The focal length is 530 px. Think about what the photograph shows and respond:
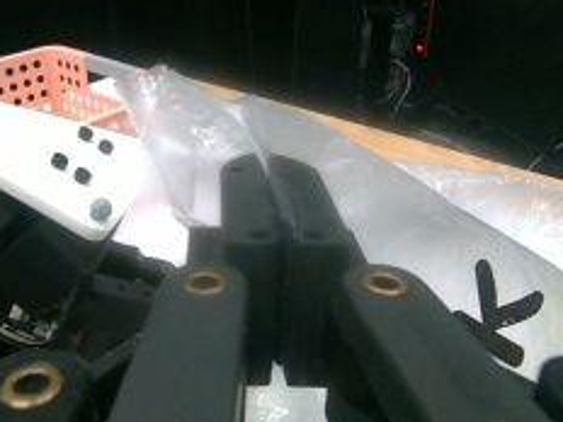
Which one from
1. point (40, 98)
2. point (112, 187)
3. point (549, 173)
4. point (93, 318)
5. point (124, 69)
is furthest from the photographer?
point (549, 173)

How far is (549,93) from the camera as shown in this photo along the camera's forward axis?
1.645 metres

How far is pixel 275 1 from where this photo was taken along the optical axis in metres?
1.438

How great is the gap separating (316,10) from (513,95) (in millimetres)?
708

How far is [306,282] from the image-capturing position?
0.079 meters

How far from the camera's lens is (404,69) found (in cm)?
196.0

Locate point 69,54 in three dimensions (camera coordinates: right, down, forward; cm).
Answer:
(-21.0, -15.5, 49.4)

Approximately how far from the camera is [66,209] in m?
0.122

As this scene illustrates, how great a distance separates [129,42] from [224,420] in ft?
5.528

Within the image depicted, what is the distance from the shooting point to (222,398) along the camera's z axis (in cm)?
5.2

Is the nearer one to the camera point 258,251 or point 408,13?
point 258,251

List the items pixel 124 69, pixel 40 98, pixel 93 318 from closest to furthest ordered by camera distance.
pixel 93 318 < pixel 124 69 < pixel 40 98

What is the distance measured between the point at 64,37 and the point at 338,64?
83.3 centimetres

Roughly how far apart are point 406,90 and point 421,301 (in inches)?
79.85

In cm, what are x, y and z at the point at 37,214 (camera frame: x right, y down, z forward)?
(-6.5, 0.1, 13.5)

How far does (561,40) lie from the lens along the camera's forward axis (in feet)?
5.133

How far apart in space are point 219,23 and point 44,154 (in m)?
1.463

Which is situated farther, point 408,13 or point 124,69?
point 408,13

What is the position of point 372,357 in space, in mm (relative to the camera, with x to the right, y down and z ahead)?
(10, 17, 63)

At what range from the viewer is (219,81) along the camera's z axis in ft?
5.168

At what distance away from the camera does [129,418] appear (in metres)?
0.049

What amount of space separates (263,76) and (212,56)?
16.3 centimetres

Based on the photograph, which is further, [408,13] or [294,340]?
[408,13]
